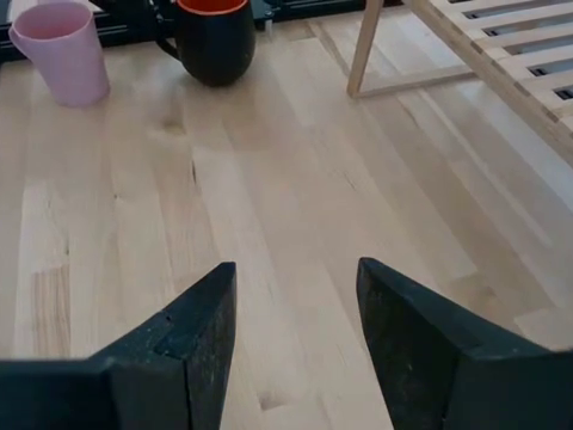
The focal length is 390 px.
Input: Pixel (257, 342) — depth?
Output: Maybe 12.9 in.
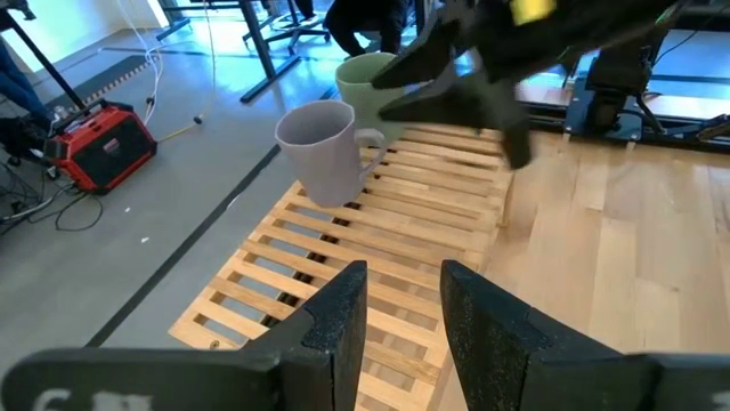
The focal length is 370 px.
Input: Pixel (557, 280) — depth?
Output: Maybe 20.3 in.
